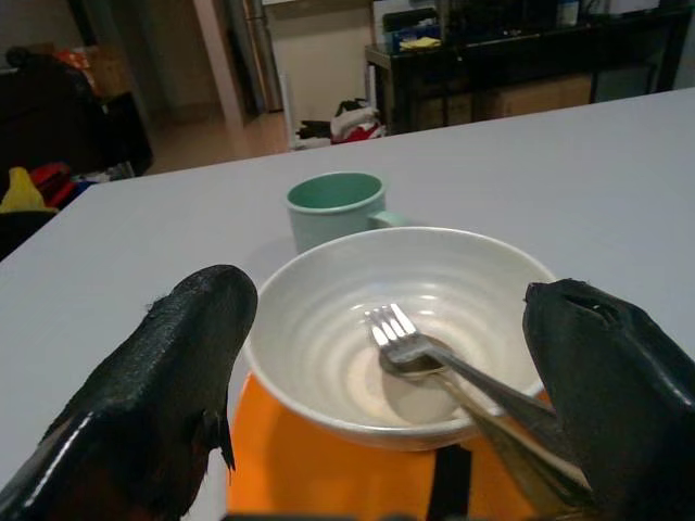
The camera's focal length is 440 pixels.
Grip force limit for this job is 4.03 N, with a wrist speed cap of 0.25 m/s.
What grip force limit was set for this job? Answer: 4.03 N
Depth reading at the spot at (x=493, y=504)? Answer in metres. Answer: 0.198
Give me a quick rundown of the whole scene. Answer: Two dark gripper fingers reach in from the sides over a pale table, on either side of a white bowl with cutlery resting in it. The bowl is on an orange surface, and a light green cup stands just behind it. The background is a dim, cluttered room with a dark desk and a doorway.
Which is more close to camera, the spot at (x=674, y=287) or the spot at (x=176, y=363)? Answer: spot at (x=176, y=363)
Say whether the spot at (x=622, y=365) sits closer to the lens than the fork at (x=406, y=348) does. Answer: Yep
i need the depth for the spot at (x=484, y=472)
Answer in metres. Answer: 0.211
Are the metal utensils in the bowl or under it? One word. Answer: In
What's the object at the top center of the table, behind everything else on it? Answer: a light green cup with a handle
